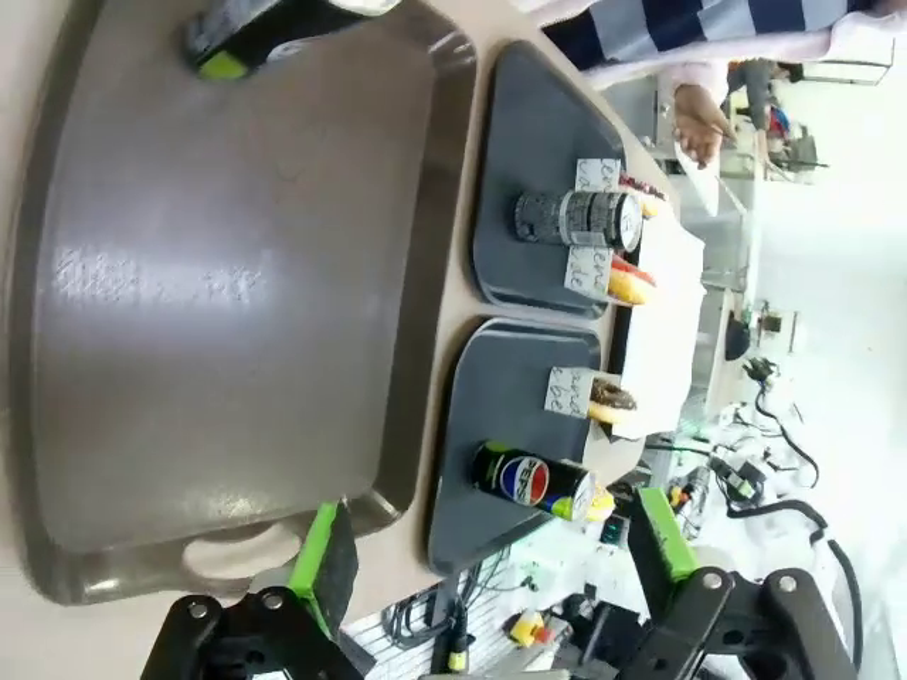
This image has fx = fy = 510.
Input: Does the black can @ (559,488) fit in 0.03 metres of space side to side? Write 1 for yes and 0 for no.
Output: 0
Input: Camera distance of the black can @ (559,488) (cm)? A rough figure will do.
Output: 45
